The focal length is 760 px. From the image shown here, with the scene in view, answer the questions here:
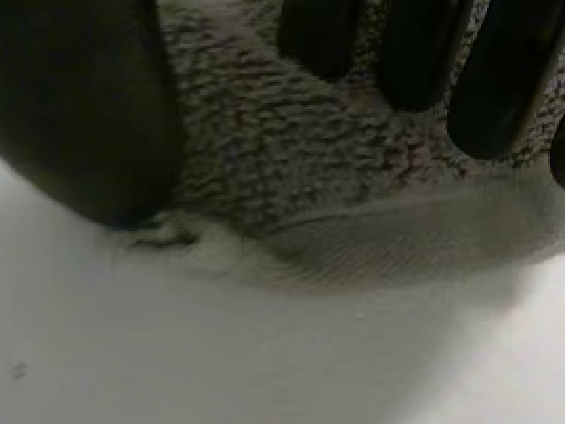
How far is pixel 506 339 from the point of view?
0.14m

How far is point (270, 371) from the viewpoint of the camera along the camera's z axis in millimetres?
116

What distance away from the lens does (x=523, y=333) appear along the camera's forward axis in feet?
0.46

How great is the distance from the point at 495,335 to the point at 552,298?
0.02 meters

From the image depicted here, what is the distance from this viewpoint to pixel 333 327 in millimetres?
124

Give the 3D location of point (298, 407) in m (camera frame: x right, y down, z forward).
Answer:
(0.003, 0.029, 0.114)

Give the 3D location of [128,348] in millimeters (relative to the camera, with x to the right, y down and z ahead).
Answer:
(-22, 19, 111)

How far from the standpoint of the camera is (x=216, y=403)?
11.0cm

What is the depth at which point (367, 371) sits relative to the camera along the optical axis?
12.2 centimetres

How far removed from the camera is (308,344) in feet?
0.40

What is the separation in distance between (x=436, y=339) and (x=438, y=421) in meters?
0.01

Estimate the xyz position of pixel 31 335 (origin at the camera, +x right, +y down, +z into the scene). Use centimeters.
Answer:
(-3.4, 1.7, 10.8)

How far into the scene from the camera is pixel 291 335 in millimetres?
120

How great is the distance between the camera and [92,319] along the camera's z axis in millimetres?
112
